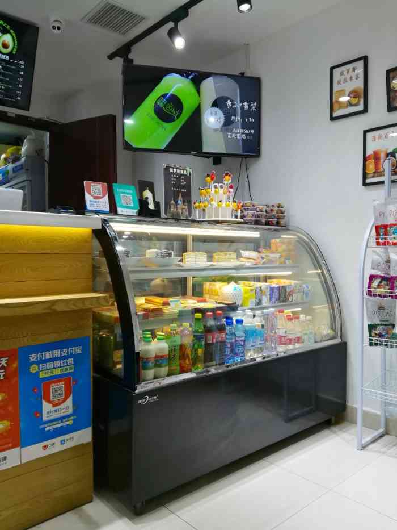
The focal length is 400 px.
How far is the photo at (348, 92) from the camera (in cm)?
243.7
